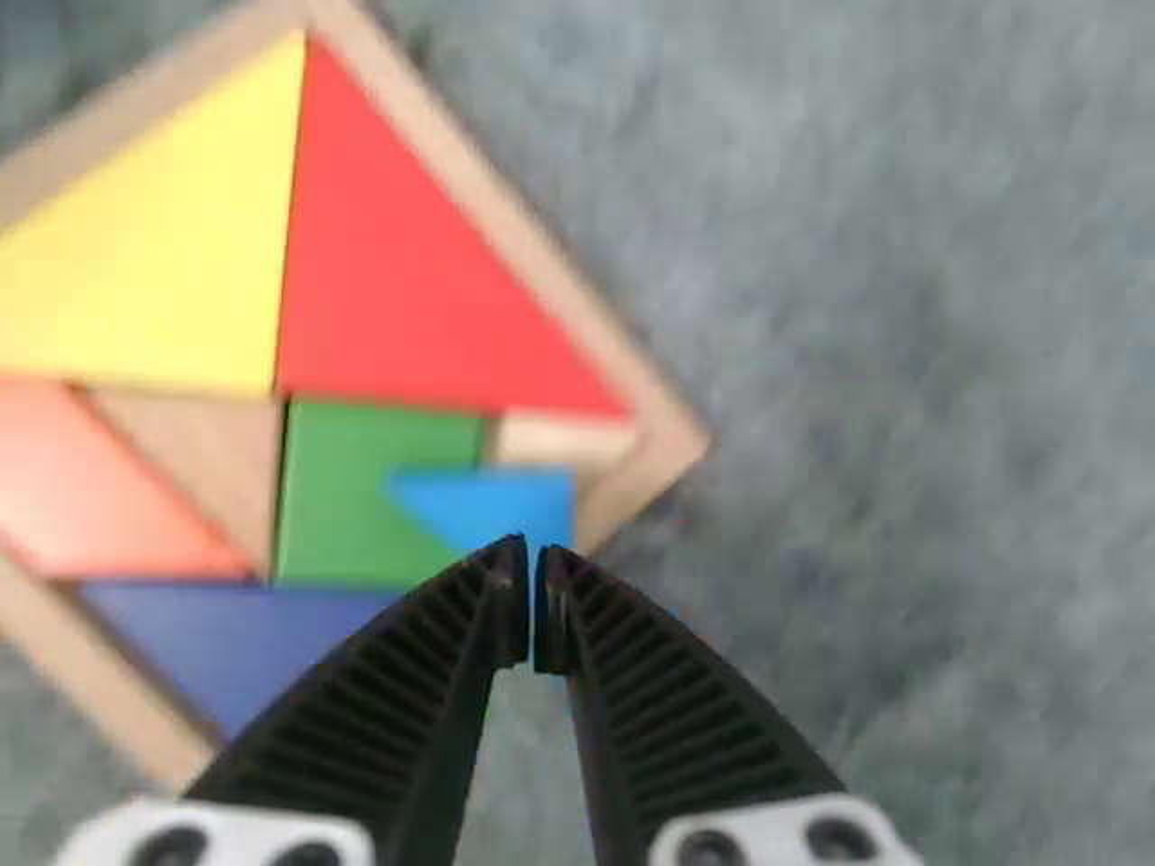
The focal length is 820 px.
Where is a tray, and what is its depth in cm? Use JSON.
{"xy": [562, 294], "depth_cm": 16.5}
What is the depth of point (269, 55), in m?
0.156
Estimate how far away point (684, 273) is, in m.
0.176
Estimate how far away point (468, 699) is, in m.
0.101
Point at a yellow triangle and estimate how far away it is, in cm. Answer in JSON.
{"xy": [165, 237], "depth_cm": 15.0}
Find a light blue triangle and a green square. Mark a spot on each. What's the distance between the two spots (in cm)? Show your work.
Light blue triangle: pixel (486, 507), depth ~ 15.4 cm
Green square: pixel (345, 489), depth ~ 15.3 cm
Gap in the image plane ~ 2.6 cm
Depth gap = 15.4 - 15.3 = 0.1 cm
Total distance = sqrt(gap in the image plane**2 + depth gap**2) = sqrt(2.6**2 + 0.1**2) = 2.6 cm
